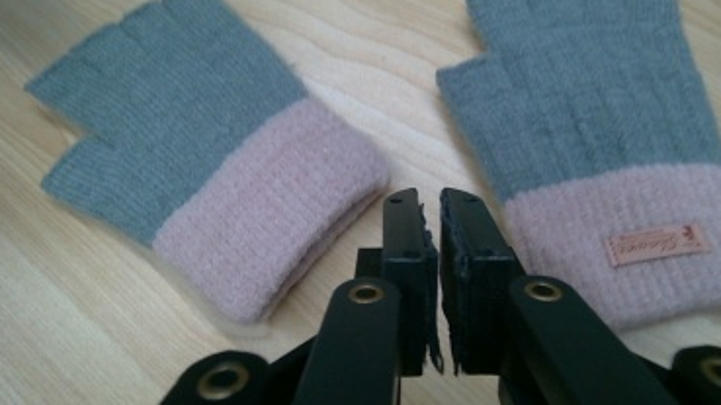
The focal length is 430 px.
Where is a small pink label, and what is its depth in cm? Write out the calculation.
Position in the image: (659, 243)
Edges: (609, 251), (699, 236)
Span in pixels = √((699 - 609)² + (251 - 236)²) = 91 px
True span ≈ 3.0 cm
Depth = focal length × true span / span in pixels = 430 × 3.0 / 91 = 14.2 cm
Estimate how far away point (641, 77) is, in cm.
17.0
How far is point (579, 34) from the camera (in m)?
0.181
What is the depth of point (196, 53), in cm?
19.0
